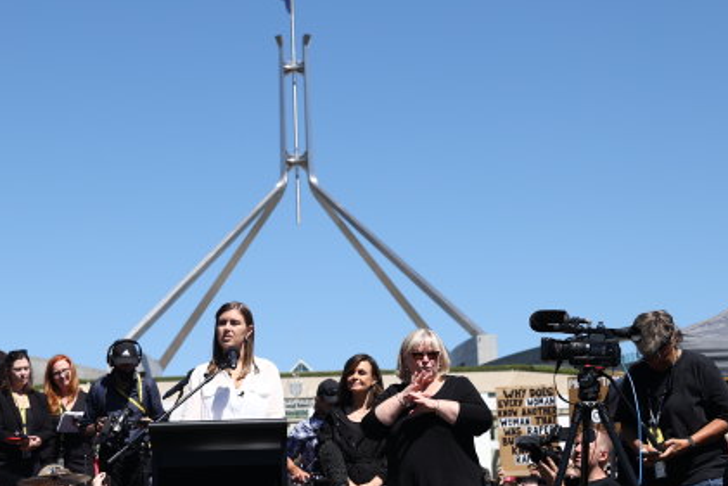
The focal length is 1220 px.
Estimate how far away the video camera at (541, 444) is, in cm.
628.5
